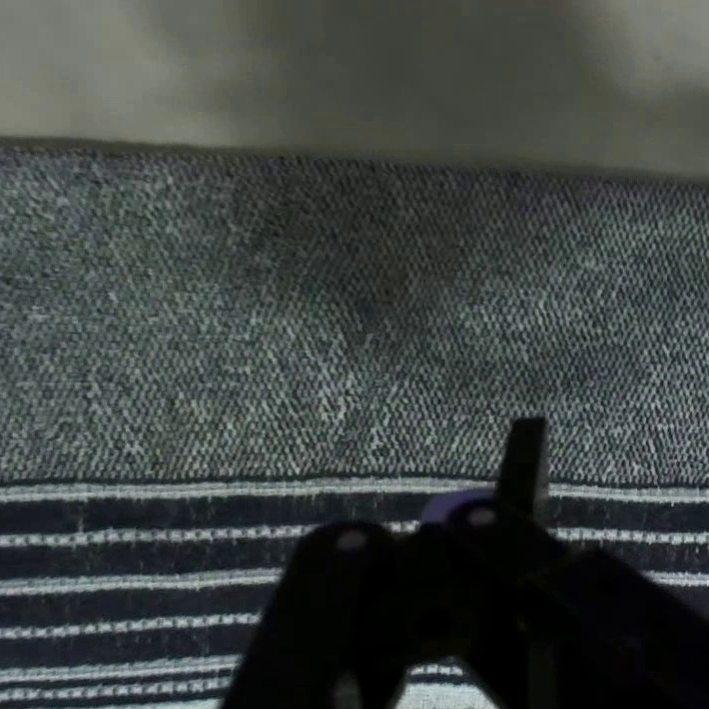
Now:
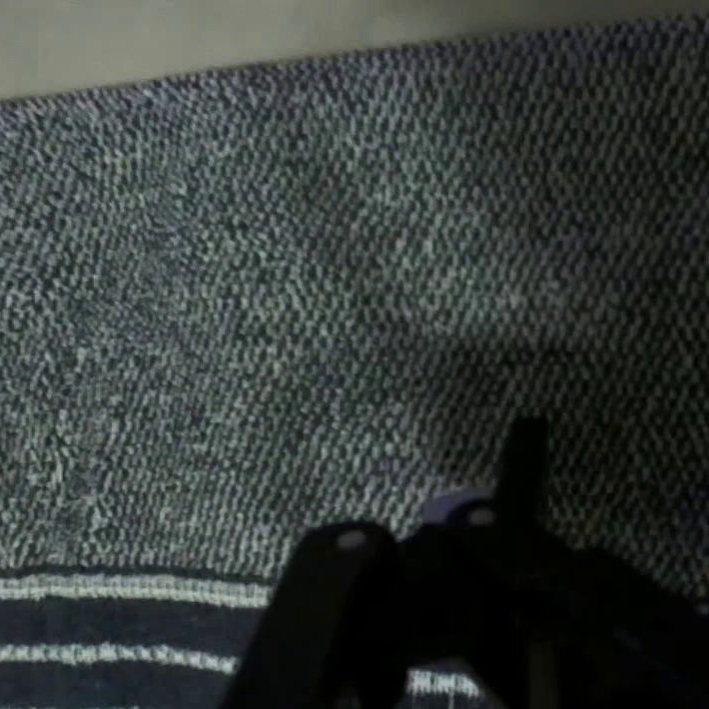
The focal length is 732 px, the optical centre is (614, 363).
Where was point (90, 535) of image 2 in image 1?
[363, 450]
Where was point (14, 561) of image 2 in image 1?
[299, 467]
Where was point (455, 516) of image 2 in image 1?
on the gripper
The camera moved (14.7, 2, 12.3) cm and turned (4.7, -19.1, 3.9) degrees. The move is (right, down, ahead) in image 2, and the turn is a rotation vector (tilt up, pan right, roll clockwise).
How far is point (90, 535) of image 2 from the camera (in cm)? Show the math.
Same point in image 1: (363, 450)
Lens distortion: small
Without the rotation = (363, 450) rotated by (-4.7, 19.1, -3.9) degrees = (623, 514)
Disparity in x = 623 − 90 = 533 px
Pixels from centre = 623 − 614 = 9 px
Depth = (focal length × move right − pixels from centre × move ahead) ÷ disparity = (732 × 14.7 − 9 × 12.3) ÷ 533 = (10760.4 − 110.7) ÷ 533 = 10649.7 ÷ 533 = 20.0 cm
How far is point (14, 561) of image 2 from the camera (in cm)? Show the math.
Same point in image 1: (299, 467)
Lens distortion: small
Without the rotation = (299, 467) rotated by (-4.7, 19.1, -3.9) degrees = (567, 531)
Disparity in x = 567 − 14 = 553 px
Pixels from centre = 567 − 614 = -47 px
Depth = (focal length × move right − pixels from centre × move ahead) ÷ disparity = (732 × 14.7 − (-47) × 12.3) ÷ 553 = (10760.4 − (-578.1)) ÷ 553 = 11338.5 ÷ 553 = 20.5 cm
